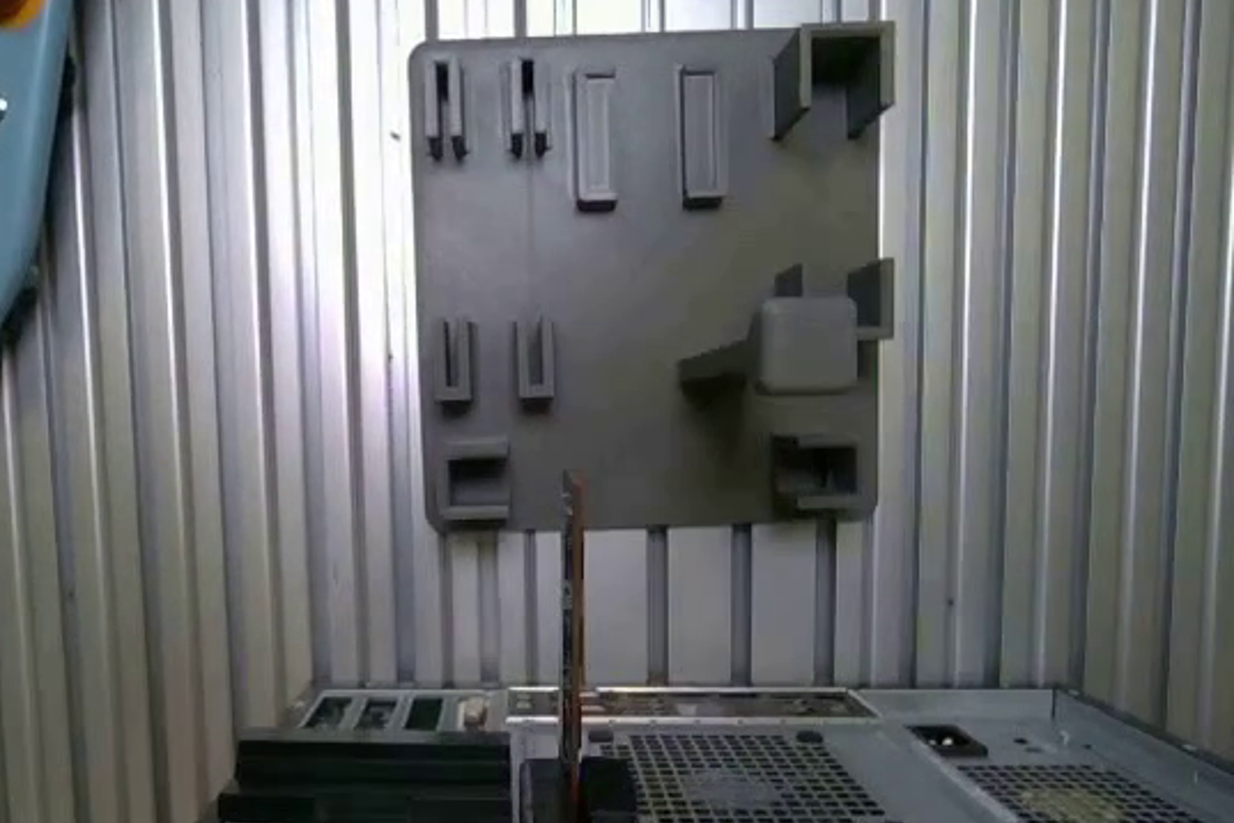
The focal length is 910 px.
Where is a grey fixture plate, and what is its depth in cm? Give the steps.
Location: (653, 281)
Edge pixels: (650, 34), (666, 522)
Size in the image = √((666 - 650)² + (522 - 34)²) = 488 px
Actual size ≈ 21.4 cm
Distance = focal length × actual size / size in the image = 910 × 21.4 / 488 = 39.9 cm
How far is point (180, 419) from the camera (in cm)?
42.1
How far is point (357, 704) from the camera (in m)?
0.399
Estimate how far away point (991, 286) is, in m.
0.409
